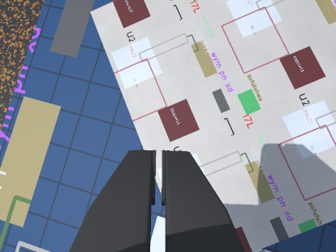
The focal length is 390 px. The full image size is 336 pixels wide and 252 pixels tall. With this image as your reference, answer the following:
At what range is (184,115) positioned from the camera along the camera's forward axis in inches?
11.29

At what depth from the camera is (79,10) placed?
1.008 feet

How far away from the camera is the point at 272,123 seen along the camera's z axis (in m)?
0.279

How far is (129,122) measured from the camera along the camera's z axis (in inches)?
11.47

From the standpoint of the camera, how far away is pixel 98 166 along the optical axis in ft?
0.952

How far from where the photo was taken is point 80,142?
294 mm

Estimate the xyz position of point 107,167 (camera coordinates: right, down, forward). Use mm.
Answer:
(-45, 31, 289)

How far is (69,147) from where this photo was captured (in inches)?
11.60

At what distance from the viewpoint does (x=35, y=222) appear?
0.955ft

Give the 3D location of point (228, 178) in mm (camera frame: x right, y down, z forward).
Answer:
(42, 36, 278)

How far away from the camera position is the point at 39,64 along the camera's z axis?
30.6cm
